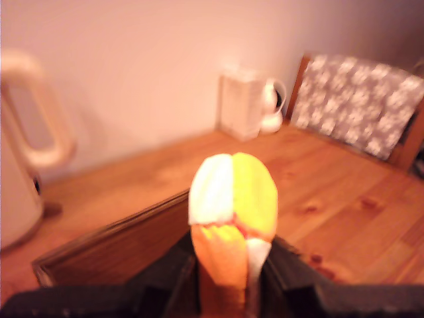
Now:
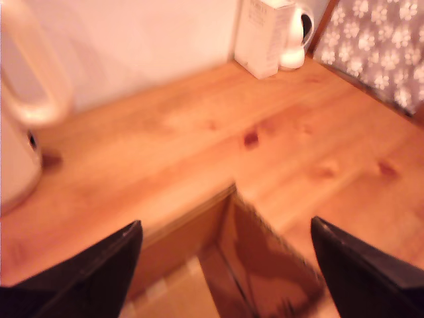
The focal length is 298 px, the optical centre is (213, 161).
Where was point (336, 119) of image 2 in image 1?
[316, 168]
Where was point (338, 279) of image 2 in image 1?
on the gripper
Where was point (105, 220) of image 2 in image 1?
hidden
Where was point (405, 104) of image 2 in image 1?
[376, 152]
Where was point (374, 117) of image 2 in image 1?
[350, 164]
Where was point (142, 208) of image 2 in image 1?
hidden
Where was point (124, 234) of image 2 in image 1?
on the gripper
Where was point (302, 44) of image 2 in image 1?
[276, 111]
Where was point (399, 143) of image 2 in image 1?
[377, 184]
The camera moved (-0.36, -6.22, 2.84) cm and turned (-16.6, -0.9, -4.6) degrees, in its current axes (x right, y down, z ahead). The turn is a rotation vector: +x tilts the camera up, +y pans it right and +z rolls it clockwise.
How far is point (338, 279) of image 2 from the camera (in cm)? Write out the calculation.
Same point in image 1: it moves with the camera, so can't triangulate
Depth by eye ≈ 10.3 cm
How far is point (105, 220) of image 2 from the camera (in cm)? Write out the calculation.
Same point in image 1: hidden, so can't triangulate
Depth by eye ≈ 36.8 cm
